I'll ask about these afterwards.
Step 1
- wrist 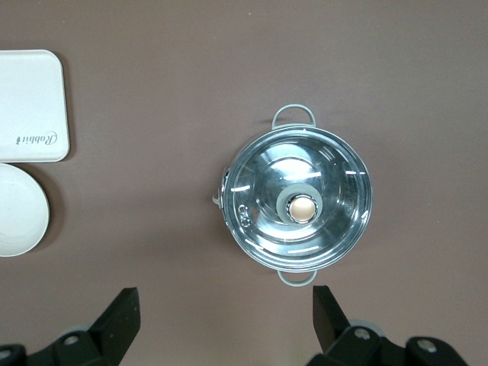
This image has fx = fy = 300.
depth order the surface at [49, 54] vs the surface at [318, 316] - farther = surface at [49, 54]
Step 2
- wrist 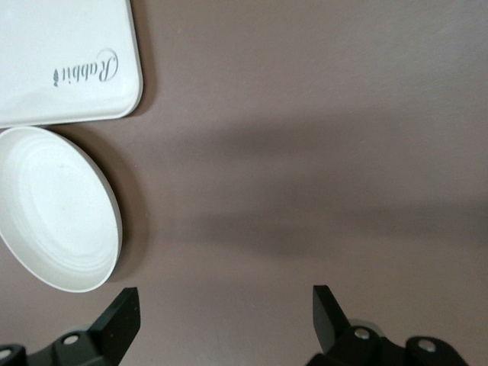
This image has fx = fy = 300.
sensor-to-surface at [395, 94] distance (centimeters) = 20.1
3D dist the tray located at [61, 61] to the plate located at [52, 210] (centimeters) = 17.7
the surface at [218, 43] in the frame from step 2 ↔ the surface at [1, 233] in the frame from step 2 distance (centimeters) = 36.5
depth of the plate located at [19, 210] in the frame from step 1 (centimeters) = 63.0
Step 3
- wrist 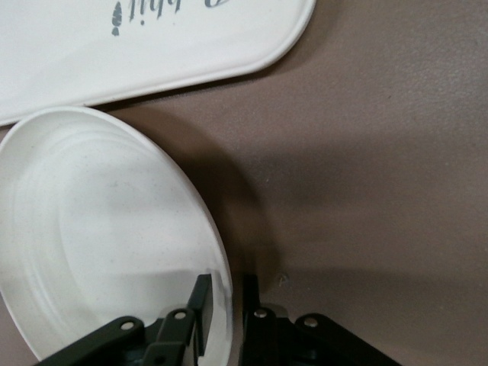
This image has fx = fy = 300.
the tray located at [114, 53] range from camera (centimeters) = 16.4
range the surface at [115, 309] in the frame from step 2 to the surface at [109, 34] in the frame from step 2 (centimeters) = 24.1
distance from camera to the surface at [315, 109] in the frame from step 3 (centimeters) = 13.0
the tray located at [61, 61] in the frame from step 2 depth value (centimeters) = 28.7
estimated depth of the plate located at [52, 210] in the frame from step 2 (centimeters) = 35.8
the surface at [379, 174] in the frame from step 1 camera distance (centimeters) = 59.5
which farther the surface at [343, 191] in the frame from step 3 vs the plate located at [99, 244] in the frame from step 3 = plate located at [99, 244] in the frame from step 3
